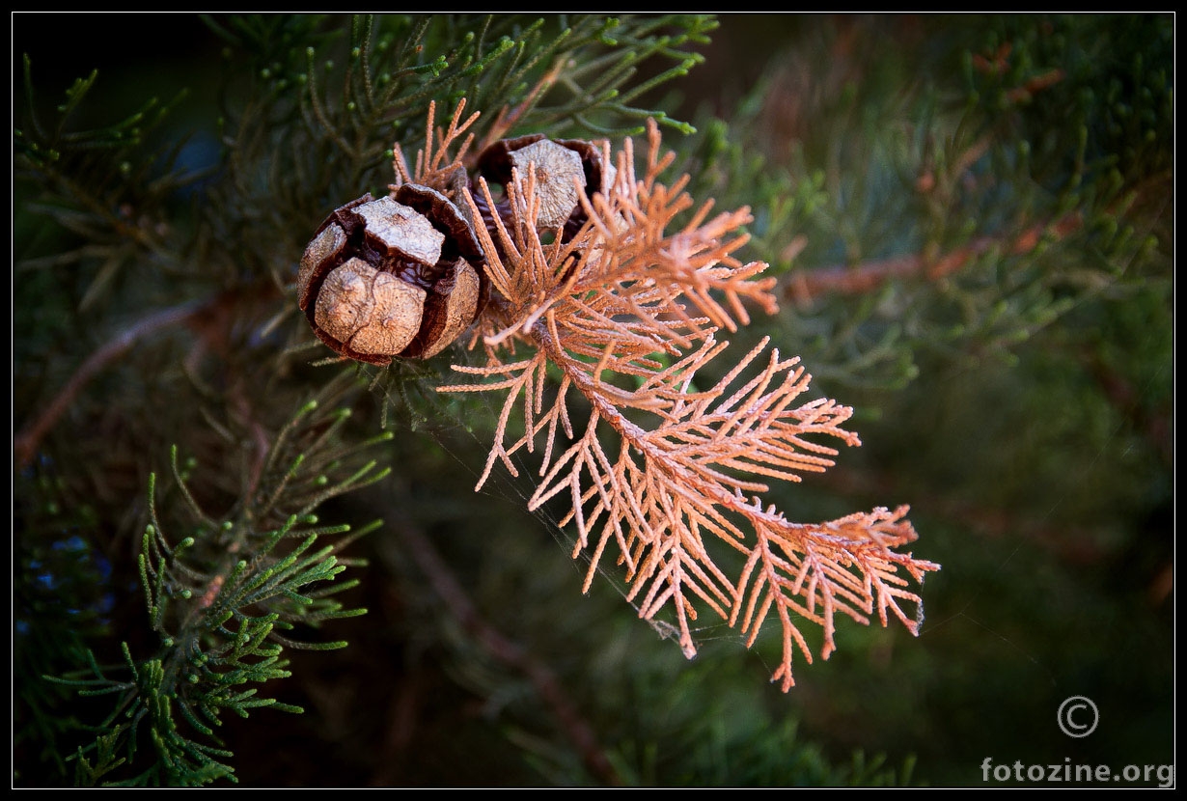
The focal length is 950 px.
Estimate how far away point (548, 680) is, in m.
0.23
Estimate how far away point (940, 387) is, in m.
0.29
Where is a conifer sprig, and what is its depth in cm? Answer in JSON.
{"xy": [670, 422], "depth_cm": 14.0}
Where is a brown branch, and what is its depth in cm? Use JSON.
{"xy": [914, 264], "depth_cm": 22.5}
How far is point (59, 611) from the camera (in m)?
0.18
